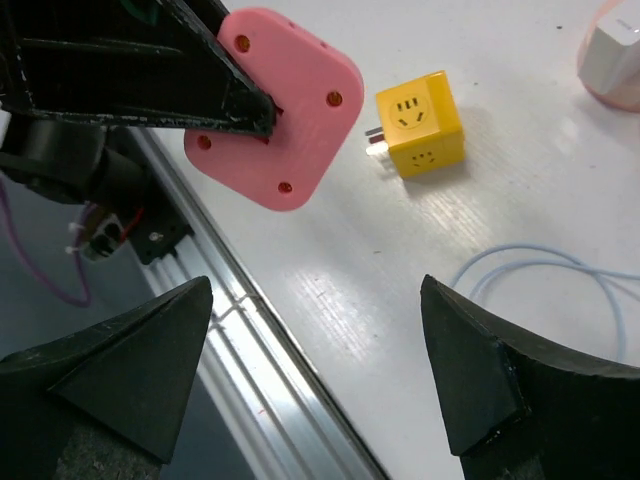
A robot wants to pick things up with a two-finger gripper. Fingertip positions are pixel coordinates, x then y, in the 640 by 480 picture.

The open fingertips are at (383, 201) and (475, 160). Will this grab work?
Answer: No

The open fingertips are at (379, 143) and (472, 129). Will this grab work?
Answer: Yes

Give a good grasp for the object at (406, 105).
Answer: [[376, 143], [468, 113]]

